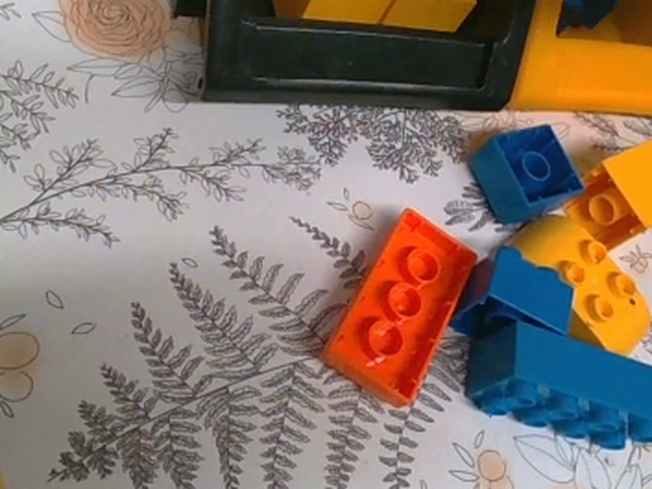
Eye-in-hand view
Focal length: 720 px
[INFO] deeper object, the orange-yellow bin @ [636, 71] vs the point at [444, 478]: the orange-yellow bin @ [636, 71]
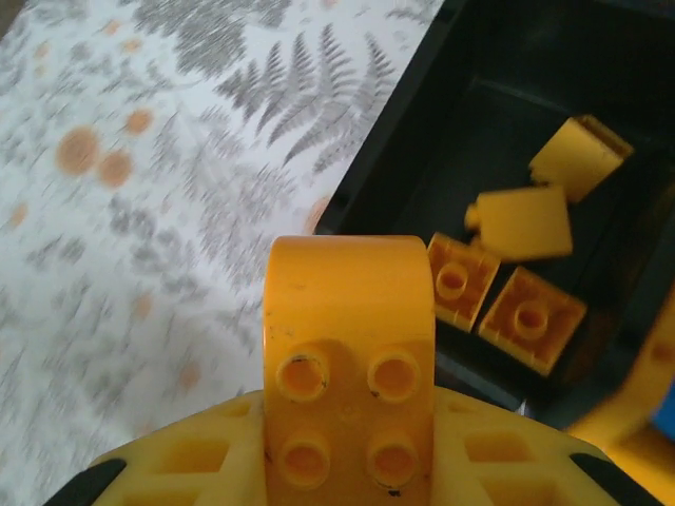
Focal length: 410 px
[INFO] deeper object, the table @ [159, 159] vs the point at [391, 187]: the table @ [159, 159]
